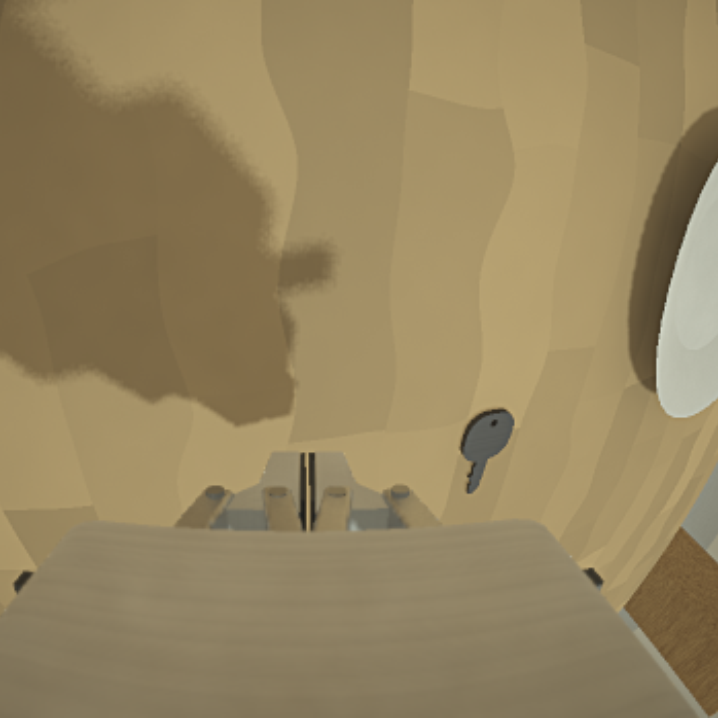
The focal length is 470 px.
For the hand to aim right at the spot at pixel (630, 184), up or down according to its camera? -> up
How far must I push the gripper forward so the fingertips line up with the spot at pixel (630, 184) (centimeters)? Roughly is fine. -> 4
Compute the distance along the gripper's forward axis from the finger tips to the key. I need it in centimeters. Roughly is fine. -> 5
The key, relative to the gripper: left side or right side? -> right
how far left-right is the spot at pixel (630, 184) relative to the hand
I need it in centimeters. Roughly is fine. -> right: 14
